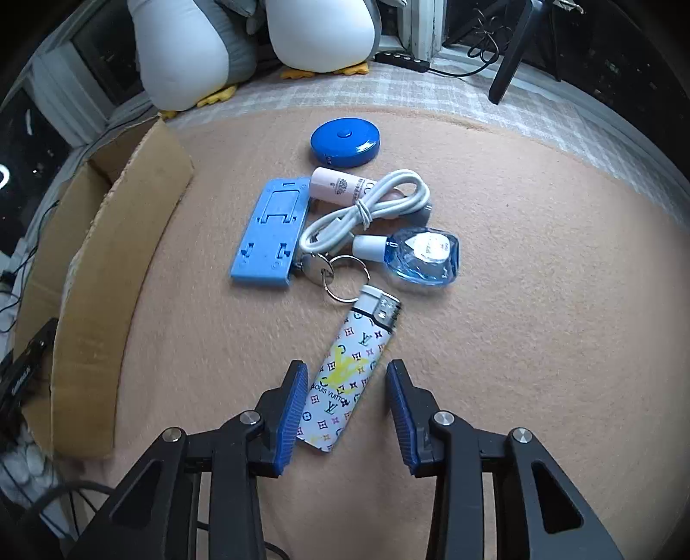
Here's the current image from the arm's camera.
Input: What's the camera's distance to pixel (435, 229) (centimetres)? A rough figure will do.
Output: 13 cm
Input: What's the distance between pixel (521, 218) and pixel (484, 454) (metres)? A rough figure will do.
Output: 0.15 m
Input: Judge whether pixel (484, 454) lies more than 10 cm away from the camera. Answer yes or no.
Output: no
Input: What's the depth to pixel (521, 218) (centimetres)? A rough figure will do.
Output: 14 cm
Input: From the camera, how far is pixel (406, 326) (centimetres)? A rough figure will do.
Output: 13 cm
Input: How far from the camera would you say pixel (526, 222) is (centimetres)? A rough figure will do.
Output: 14 cm
